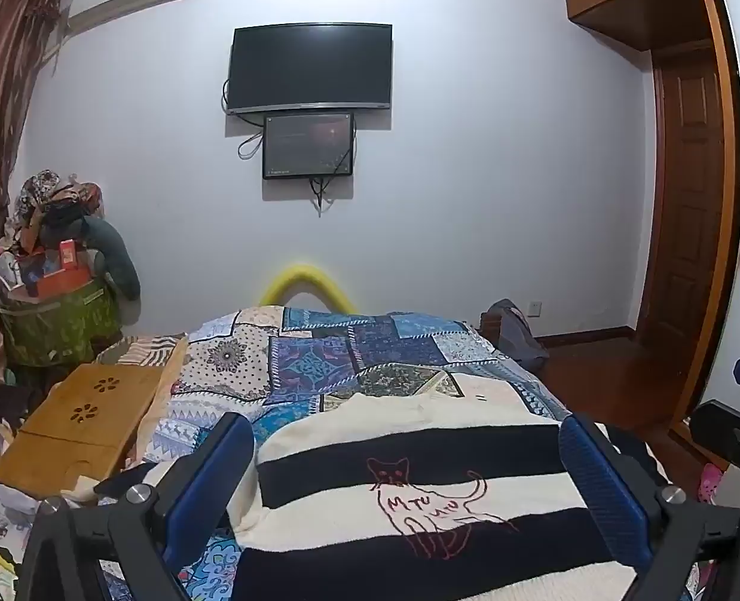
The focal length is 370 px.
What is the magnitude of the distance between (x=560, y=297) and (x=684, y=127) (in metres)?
1.406

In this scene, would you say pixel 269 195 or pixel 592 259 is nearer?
pixel 269 195

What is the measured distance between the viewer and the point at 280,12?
1.327m

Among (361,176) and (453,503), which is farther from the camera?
(361,176)

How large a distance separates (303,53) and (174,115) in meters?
0.666

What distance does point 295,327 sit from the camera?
97.8cm

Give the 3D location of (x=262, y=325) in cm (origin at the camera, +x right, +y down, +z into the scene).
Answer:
(-29.0, 6.6, 95.6)

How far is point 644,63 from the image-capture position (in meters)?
1.575

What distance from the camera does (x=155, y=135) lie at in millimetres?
1417

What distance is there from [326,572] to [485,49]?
2080mm

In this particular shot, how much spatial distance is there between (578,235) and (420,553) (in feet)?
6.863

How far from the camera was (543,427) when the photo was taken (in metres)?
0.481

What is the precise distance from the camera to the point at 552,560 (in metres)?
0.240

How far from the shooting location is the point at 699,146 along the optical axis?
1.329m

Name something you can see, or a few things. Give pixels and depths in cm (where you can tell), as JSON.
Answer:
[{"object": "yellow foam tube", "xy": [310, 285], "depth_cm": 172.6}, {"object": "heaped green bag", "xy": [60, 303]}, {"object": "wooden lap tray", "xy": [89, 421]}, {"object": "patchwork bedspread", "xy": [345, 356], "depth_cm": 87.5}]

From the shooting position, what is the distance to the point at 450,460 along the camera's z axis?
0.445 m

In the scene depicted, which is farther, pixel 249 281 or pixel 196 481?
pixel 249 281

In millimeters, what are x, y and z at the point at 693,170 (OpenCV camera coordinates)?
(1859, -798, 1421)
